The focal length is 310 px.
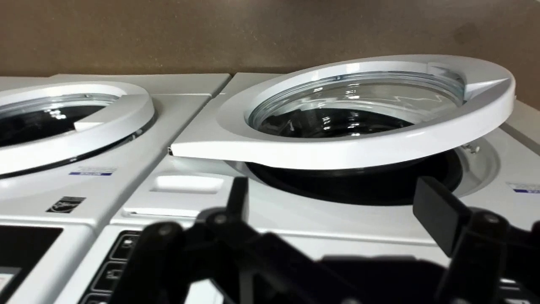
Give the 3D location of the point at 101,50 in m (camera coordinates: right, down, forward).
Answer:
(-0.617, -0.372, 1.120)

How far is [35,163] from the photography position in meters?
0.513

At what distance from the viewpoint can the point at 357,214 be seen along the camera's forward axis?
41.0 centimetres

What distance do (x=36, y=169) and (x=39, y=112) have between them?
38.8cm

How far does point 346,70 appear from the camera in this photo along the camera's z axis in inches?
29.19

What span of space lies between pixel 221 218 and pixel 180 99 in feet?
2.528

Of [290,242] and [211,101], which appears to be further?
[211,101]

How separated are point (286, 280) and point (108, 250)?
35.1 cm

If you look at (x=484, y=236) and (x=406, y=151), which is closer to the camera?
(x=484, y=236)

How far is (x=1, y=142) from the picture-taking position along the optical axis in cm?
73.6

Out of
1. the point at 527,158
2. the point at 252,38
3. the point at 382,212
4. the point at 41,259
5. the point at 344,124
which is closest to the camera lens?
the point at 41,259

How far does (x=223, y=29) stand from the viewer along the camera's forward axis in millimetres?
1042

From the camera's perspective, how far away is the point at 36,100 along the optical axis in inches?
32.19

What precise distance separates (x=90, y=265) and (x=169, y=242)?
311 millimetres

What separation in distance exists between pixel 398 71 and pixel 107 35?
98.0 cm

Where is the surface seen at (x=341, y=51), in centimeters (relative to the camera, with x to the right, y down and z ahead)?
(23.6, -34.6, 105.0)

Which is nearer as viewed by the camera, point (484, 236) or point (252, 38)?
point (484, 236)

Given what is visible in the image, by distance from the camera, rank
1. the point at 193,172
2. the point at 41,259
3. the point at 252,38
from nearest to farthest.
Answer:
1. the point at 41,259
2. the point at 193,172
3. the point at 252,38

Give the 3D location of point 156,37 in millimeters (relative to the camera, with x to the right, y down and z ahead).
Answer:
(-399, -400, 1074)

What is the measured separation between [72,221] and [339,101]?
58.2 cm

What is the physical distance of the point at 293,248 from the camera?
0.305 ft

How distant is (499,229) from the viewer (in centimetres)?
10.8

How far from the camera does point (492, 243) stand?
0.093 meters
